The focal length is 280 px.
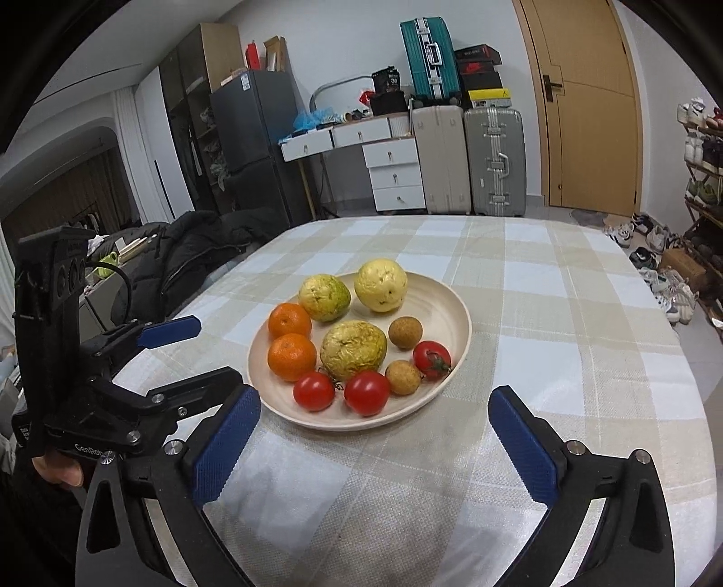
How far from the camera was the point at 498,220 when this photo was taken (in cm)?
48.5

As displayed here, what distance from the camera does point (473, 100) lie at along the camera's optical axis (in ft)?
5.530

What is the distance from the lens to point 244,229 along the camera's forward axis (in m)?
0.910

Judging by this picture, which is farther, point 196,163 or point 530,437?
point 196,163

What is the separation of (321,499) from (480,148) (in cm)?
229.1

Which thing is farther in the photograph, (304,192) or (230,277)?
(304,192)

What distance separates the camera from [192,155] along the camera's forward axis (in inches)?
99.95

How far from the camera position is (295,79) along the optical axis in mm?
2312

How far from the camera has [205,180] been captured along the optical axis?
275.5cm

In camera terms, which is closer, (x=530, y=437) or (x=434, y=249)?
(x=530, y=437)

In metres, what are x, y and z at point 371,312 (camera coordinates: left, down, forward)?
(0.002, 0.001, 0.301)

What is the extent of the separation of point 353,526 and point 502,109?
2.379 meters

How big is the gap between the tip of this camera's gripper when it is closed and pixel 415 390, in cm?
8.9

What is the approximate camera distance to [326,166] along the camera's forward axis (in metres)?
3.016

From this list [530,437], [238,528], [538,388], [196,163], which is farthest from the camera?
[196,163]

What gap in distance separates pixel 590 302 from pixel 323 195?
348.4 centimetres

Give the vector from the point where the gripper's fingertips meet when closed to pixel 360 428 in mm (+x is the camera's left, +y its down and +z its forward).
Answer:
(10, 39, 40)

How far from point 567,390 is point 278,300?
0.359 metres

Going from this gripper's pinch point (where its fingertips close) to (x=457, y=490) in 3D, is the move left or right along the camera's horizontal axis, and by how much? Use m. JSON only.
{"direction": "right", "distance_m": 0.051}

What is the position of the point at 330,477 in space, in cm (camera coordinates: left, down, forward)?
(3.0, 11.3, 16.4)

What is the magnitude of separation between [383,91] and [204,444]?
2.575m

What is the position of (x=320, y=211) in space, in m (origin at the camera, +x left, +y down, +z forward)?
(0.654, -1.242, 3.211)

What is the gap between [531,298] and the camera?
279 millimetres

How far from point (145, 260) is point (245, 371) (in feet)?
2.446

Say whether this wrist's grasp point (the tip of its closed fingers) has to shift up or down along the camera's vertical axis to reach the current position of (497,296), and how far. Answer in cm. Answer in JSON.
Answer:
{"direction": "up", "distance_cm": 5.4}

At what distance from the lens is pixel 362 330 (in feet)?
0.696

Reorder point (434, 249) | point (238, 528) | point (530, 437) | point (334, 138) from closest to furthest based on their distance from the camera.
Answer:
1. point (530, 437)
2. point (238, 528)
3. point (434, 249)
4. point (334, 138)
